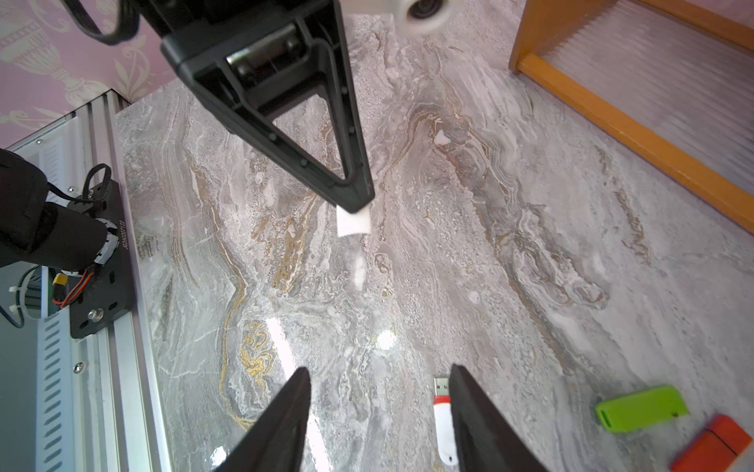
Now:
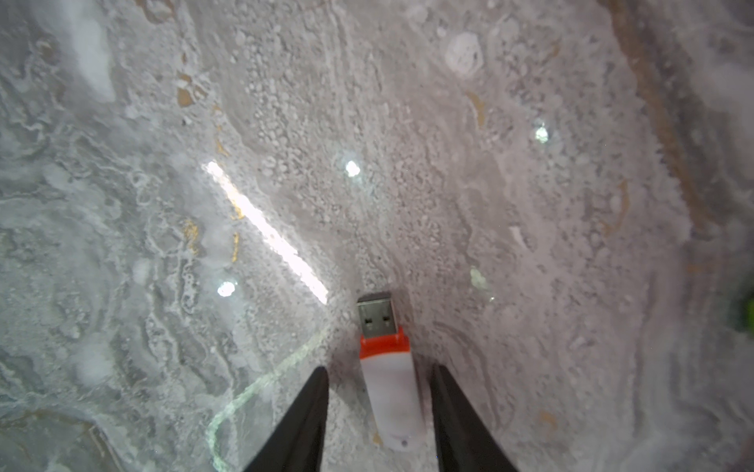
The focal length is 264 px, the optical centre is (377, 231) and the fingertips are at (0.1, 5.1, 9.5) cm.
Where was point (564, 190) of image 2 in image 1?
[512, 346]
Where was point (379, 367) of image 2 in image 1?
[441, 411]
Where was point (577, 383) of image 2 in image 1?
[532, 443]
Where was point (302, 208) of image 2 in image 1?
[416, 337]
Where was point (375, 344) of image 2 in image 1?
[440, 398]
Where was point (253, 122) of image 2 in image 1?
[405, 305]
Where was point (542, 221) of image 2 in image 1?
[505, 357]
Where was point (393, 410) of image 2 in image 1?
[446, 436]
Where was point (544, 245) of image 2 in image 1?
[507, 367]
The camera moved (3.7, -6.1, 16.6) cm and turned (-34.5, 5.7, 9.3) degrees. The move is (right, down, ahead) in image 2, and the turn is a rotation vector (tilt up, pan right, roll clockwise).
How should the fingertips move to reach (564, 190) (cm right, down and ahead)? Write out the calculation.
Same point in image 1: (512, 346)
Lens distortion: small
Corrected for the turn = (512, 346) rotated by (34.5, -5.7, -9.3) degrees = (477, 160)
Parallax in x = 477 − 564 = -87 px
Pixels from centre = 477 − 377 = 100 px
Depth = (focal length × move right − pixels from centre × move ahead) / parallax = (264 × 3.7 − 100 × 16.6) / (-87) = (976.8 − 1660) / (-87) = -683.2 / (-87) = 7.9 cm
Right of the camera = (x − centre x) × depth / focal length = (564 − 377) × 7.9 / 264 = 5.6 cm
Down from the camera = (y − centre y) × depth / focal length = (190 − 231) × 7.9 / 264 = -1.2 cm
Offset = (right, down, depth) − fingertips = (5.6, -1.2, 7.9) − (0.1, 5.1, 9.5) = (5.5, -6.3, -1.6) cm
Is that point where the fingertips would close? no
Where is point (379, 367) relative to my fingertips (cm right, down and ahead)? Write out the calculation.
Same point in image 1: (441, 411)
Lens distortion: small, but non-square pixels can throw off triangulation
Depth by eye ≈ 8.8 cm
Right of the camera ≈ 0.1 cm
Down from the camera ≈ 4.2 cm
Offset = (right, down, depth) − fingertips = (0.1, 4.2, 8.8) − (0.1, 5.1, 9.5) = (0.0, -0.9, -0.7) cm
Is that point where the fingertips would close? maybe
